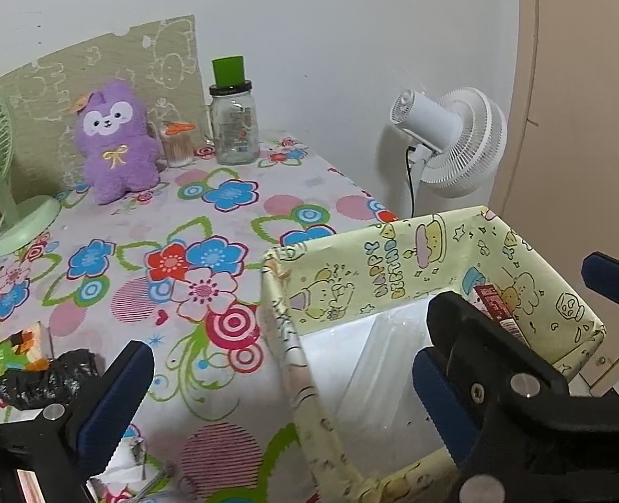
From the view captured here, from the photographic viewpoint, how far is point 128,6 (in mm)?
387

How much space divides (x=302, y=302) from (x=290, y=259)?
0.041 meters

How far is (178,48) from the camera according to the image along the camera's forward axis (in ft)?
1.594

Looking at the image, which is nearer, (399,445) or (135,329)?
(399,445)

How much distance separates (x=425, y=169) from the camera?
737 millimetres

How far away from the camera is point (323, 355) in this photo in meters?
0.241

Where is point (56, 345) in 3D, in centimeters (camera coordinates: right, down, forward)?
(-25.4, 9.6, 24.2)

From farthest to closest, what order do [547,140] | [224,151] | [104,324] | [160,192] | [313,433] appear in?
1. [547,140]
2. [224,151]
3. [160,192]
4. [104,324]
5. [313,433]

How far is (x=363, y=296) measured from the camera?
0.803 ft

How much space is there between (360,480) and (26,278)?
1.528ft

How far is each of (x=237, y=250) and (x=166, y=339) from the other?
13.3 cm

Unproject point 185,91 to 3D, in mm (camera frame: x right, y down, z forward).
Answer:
(-237, -318, 544)

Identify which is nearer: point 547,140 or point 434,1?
point 434,1

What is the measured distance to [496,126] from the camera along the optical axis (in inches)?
23.01

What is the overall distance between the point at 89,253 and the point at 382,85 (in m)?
0.743

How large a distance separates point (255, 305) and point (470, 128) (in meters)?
0.625

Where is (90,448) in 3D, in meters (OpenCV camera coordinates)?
(-0.055, 0.051, 0.057)

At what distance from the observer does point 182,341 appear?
0.261 m

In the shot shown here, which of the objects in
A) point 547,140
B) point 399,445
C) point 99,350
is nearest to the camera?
point 399,445

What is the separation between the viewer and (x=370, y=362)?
0.236m

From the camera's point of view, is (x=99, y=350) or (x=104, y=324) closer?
(x=99, y=350)

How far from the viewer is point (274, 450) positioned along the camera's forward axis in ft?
0.626
